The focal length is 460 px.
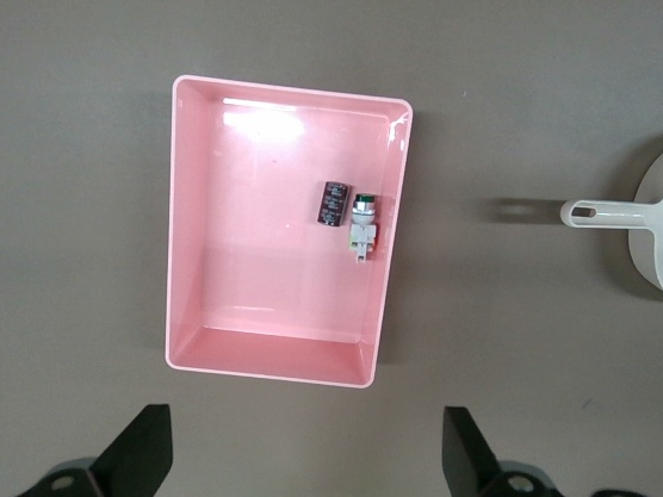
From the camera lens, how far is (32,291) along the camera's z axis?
2.020 ft

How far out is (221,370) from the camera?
0.536 m

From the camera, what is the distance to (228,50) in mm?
554

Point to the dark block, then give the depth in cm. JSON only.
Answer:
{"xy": [333, 204], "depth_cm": 57.4}

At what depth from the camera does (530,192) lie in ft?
1.926

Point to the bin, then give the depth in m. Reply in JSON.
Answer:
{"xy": [267, 218], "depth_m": 0.597}

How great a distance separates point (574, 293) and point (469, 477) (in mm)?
575

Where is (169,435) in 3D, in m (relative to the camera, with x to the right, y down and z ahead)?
(-0.054, 0.063, 0.154)

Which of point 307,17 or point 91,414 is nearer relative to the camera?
point 307,17

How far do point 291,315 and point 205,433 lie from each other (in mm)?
220

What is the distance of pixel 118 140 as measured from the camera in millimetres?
576

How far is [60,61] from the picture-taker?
557 millimetres

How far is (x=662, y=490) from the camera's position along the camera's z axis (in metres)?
0.677

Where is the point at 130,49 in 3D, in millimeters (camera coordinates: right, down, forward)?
(-239, -237, 555)

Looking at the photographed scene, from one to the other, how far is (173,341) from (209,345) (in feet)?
0.190

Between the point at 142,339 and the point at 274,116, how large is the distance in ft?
1.141

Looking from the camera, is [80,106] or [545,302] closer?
[80,106]

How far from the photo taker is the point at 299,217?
59.7cm

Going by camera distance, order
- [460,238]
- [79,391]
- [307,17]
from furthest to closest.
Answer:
[79,391] → [460,238] → [307,17]
